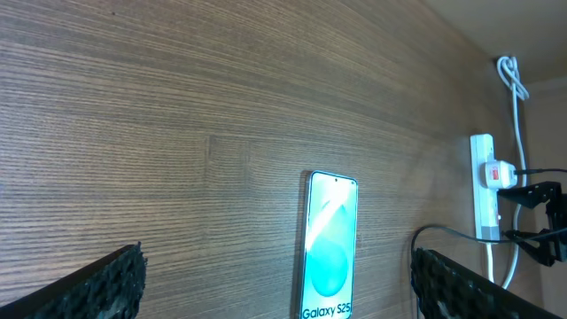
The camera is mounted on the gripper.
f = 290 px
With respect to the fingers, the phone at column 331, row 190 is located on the right.
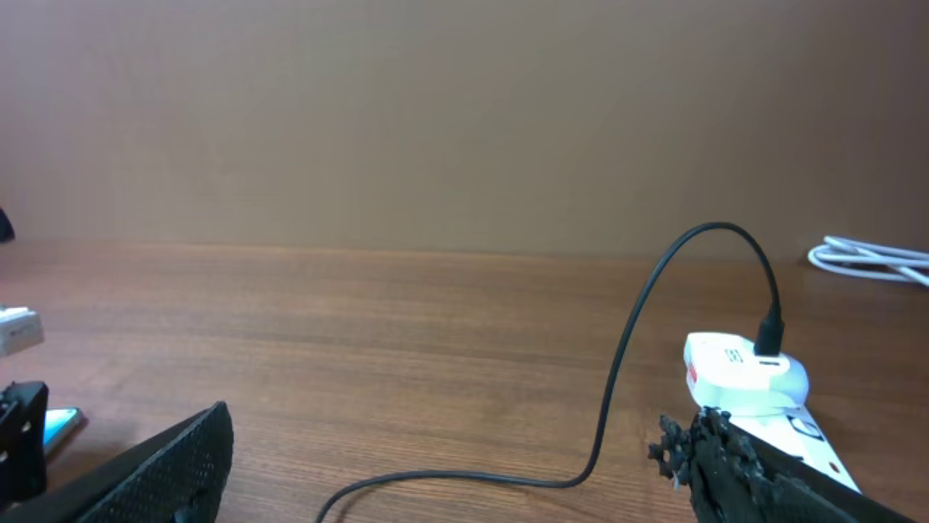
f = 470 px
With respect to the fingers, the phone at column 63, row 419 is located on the left.
